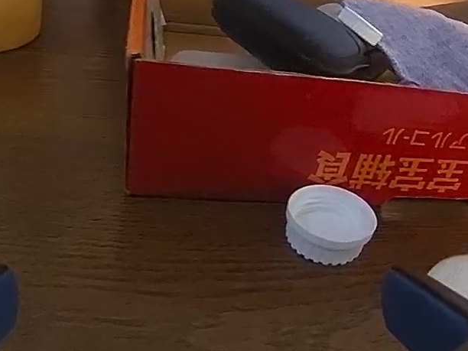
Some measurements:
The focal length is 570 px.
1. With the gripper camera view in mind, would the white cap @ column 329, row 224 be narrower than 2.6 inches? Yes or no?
Yes.
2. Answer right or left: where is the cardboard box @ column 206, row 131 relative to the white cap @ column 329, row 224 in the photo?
left
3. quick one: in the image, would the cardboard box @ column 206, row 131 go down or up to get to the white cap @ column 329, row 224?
down
